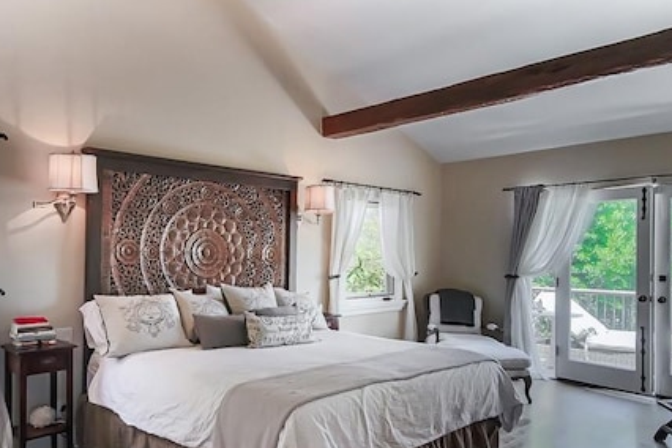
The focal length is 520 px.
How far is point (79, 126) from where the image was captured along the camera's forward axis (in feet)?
11.4

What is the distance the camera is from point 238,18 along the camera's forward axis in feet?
14.5

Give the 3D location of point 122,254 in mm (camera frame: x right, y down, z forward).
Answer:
(-1513, 221, 3629)

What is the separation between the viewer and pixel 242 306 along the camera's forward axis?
381 cm

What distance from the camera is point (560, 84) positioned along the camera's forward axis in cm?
363

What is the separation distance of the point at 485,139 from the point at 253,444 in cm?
458

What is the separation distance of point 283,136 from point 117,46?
1590 mm

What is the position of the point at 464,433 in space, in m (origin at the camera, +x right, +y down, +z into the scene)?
(0.72, 1.18, 2.91)

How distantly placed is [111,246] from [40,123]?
90 cm

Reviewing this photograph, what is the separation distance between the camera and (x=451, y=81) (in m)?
4.95

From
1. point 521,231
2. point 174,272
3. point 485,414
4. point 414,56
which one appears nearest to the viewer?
point 485,414

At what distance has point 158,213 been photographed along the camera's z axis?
3.83 meters

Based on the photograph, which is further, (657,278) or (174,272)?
(657,278)

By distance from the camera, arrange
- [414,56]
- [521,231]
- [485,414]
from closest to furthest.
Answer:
[485,414] < [414,56] < [521,231]

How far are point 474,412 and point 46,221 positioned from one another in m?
2.89

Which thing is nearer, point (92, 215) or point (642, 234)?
point (92, 215)

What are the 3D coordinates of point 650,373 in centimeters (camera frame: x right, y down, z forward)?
(296, 142, 498)

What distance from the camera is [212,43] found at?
4.26 meters

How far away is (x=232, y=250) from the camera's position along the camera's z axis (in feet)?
14.2

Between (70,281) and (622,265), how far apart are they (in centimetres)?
491

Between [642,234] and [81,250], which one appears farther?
[642,234]

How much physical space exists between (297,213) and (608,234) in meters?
3.10

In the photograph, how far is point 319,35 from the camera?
4673 mm
